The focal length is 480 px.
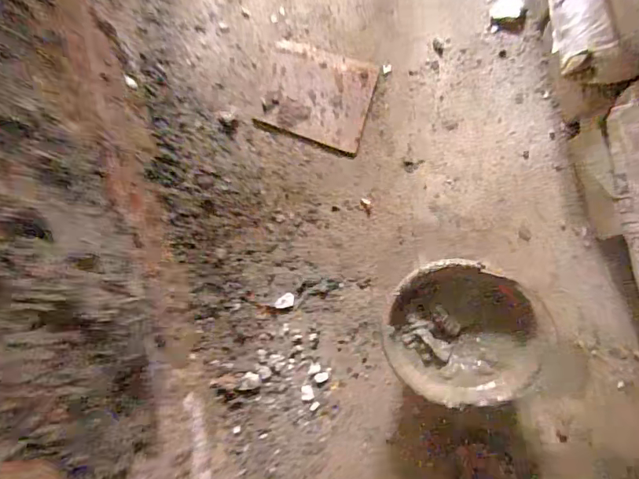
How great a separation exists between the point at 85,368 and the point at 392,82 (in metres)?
0.73

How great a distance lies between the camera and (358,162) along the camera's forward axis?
3.135ft

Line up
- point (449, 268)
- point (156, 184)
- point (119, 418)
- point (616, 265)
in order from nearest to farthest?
point (119, 418) < point (449, 268) < point (616, 265) < point (156, 184)

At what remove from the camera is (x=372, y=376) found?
907 mm

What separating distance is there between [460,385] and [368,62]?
64.3 centimetres

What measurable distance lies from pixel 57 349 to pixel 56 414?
2.82 inches

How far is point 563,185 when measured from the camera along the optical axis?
87.9cm

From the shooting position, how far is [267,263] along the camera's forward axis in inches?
37.73

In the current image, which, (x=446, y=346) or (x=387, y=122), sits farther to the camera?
(x=387, y=122)

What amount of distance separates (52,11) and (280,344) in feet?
2.21

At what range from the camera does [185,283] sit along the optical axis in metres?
0.96

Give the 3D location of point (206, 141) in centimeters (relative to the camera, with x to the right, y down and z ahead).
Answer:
(-23.1, -20.1, 99.9)

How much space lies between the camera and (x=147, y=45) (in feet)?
3.42

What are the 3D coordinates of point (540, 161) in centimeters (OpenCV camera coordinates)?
(43.0, -15.2, 89.6)

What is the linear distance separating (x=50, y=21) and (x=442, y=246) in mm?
753

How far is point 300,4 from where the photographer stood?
1000mm

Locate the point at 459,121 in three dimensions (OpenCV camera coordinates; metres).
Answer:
(0.280, -0.236, 0.930)

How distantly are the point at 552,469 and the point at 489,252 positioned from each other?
0.41 m

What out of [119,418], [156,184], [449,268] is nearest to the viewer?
[119,418]

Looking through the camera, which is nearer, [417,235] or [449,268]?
[449,268]

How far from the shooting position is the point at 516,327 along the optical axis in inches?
29.14

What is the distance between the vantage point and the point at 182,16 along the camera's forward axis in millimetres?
1039

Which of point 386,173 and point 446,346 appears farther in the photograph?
point 386,173
